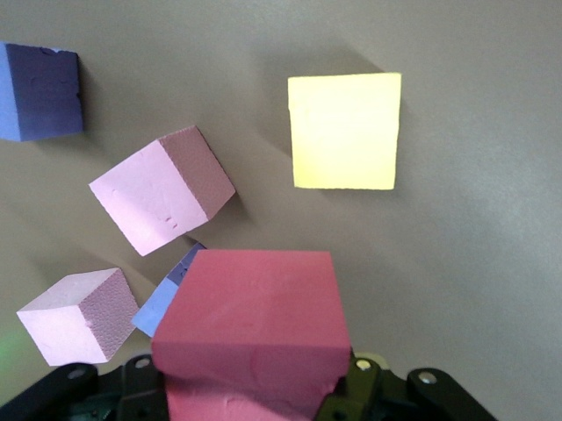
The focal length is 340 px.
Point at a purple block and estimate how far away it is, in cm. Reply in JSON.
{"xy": [39, 88], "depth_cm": 22.9}
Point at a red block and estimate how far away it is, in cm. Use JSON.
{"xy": [252, 324], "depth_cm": 11.1}
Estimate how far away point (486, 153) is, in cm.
23.6
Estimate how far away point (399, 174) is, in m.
0.250
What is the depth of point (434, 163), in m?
0.244
